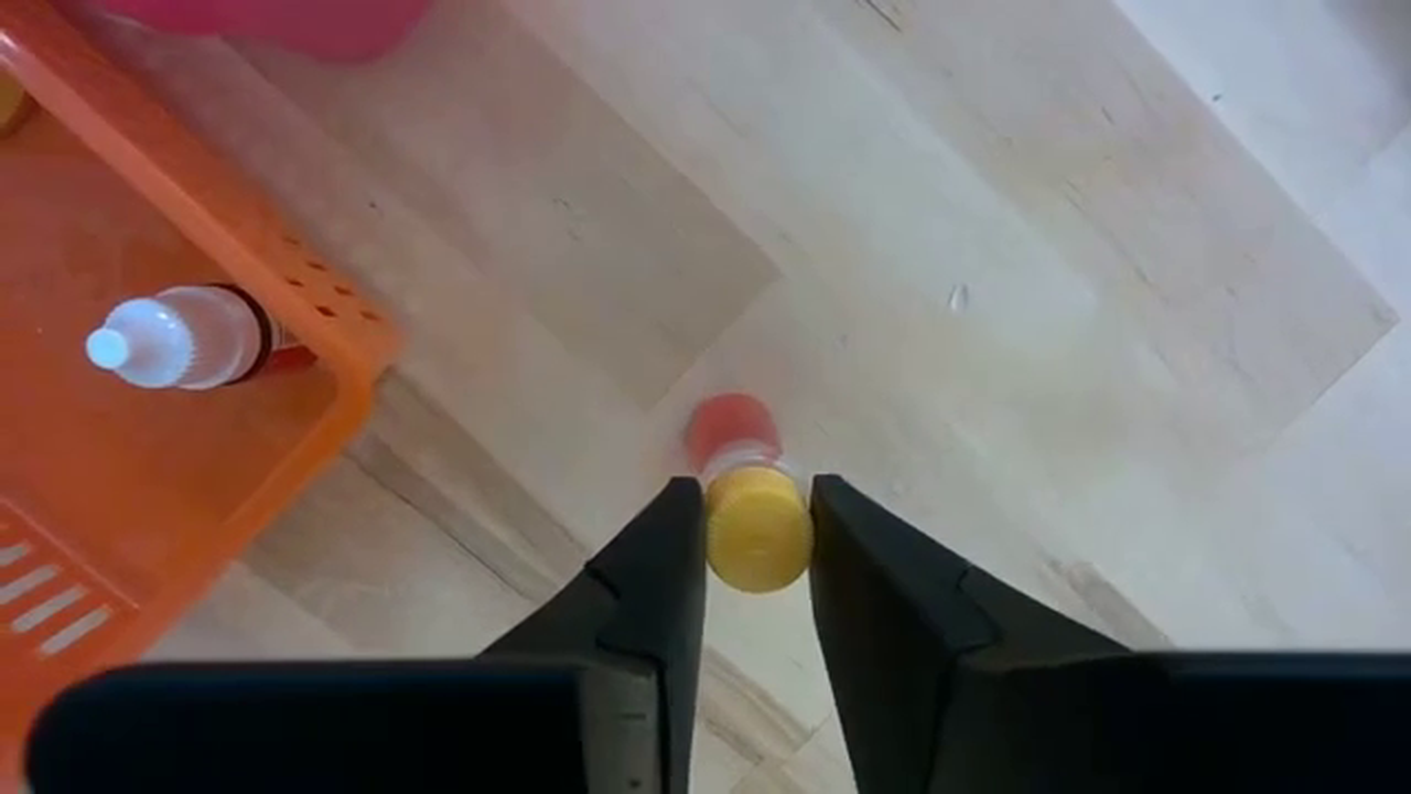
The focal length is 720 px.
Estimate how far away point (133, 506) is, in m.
0.16
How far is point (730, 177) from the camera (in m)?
0.15
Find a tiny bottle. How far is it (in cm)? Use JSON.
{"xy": [192, 338], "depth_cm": 11.3}
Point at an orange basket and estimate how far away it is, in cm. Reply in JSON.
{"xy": [148, 475], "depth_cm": 15.8}
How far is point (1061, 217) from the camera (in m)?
0.15
